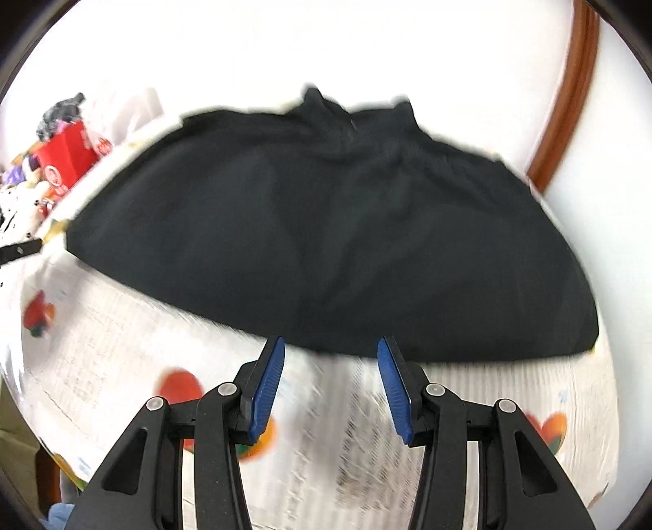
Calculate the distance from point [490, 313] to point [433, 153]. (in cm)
About 29.6 centimetres, straight-line.

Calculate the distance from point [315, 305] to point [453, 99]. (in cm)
About 54.3 centimetres, straight-line.

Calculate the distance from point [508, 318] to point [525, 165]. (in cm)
About 54.5 centimetres, straight-line.

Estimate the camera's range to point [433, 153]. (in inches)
Close to 14.4 inches.

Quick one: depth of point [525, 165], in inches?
Depth: 18.5 inches.

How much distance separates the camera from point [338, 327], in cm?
Looks like 19.0 centimetres.

